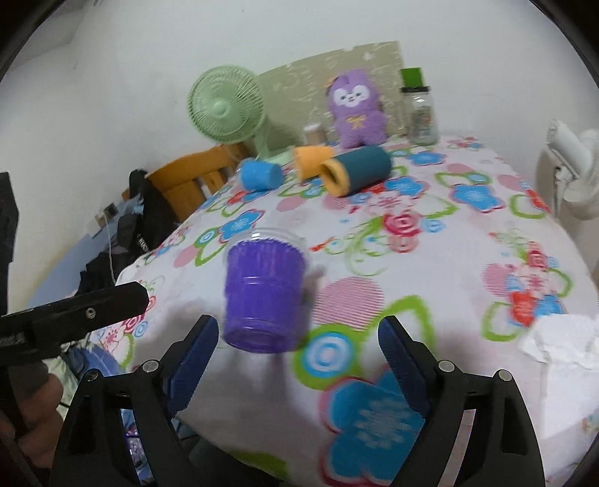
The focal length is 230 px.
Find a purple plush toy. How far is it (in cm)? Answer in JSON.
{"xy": [360, 122], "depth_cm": 48.0}
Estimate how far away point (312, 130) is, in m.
0.592
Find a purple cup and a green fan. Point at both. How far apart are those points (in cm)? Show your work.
Purple cup: pixel (267, 262), depth ~ 16.8 cm
Green fan: pixel (225, 103), depth ~ 44.0 cm
Offset across the image ~ 39.6 cm
Depth offset = 44.0 - 16.8 = 27.2 cm
Distance = sqrt(offset across the image**2 + depth offset**2) = sqrt(39.6**2 + 27.2**2) = 48.0 cm
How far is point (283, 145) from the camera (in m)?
0.699
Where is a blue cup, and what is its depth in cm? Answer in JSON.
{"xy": [257, 175], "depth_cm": 43.9}
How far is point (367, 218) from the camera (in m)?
0.274
